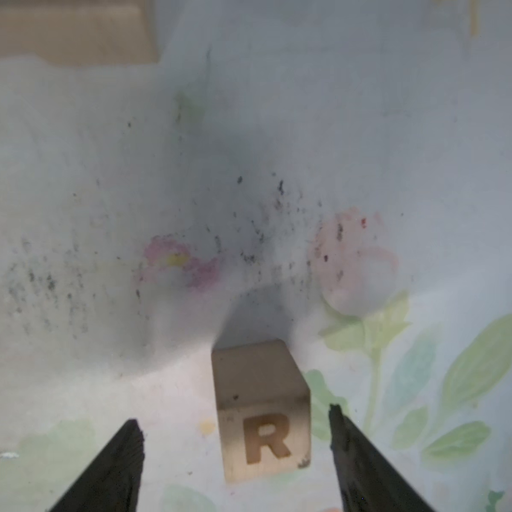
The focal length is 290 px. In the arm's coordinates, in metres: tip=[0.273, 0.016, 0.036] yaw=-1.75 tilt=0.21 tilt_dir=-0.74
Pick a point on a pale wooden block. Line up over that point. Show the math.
Pale wooden block: pixel (76, 33)
Spot straight below the gripper: (242, 428)
Gap right in the image ≈ -0.039 m
Gap up in the image ≈ 0.103 m
Image right, in the arm's axes = (cos(yaw), sin(yaw)) = (cos(-1.75), sin(-1.75)) = (-0.178, -0.984)
Image up, in the arm's axes = (-sin(yaw), cos(yaw)) = (0.984, -0.178)
Move = gap right · image right + gap up · image up = -0.039 · (-0.178, -0.984) + 0.103 · (0.984, -0.178) = (0.108, 0.020) m
Target = tip + move = (0.273, 0.016) + (0.108, 0.020) = (0.381, 0.036) m
Length of the move = √(0.108² + 0.020²) = 0.110 m
Lined up to begin with (within 0.02 m)? 0.110 ≥ 0.02, so no
